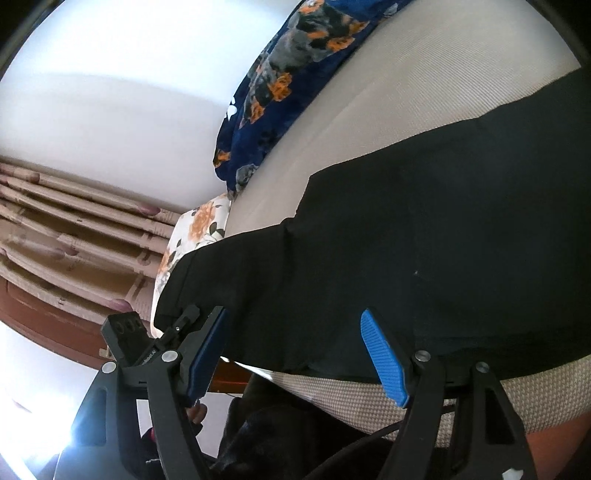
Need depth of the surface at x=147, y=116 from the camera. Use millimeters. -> 604 mm from the camera.
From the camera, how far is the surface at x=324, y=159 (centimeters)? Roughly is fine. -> 32 cm, roughly.
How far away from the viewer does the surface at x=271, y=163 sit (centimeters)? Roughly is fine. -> Around 55 cm.
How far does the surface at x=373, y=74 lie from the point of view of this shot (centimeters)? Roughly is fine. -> Looks like 26 cm.
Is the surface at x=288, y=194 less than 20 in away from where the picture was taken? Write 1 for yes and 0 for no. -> 1
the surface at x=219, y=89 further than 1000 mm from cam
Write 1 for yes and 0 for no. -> 0
